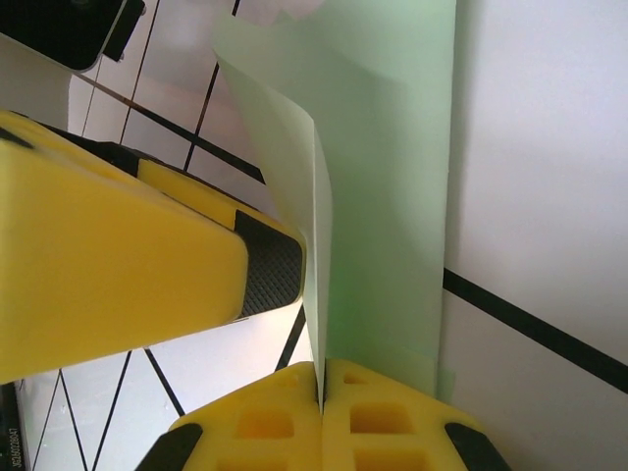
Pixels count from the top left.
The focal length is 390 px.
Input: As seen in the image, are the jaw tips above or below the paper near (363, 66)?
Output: below
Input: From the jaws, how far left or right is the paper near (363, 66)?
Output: right: 12mm
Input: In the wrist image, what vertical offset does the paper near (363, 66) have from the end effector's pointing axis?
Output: up: 68mm
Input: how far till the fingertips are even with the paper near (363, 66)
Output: 49mm
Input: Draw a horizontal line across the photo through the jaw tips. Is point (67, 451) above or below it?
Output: below
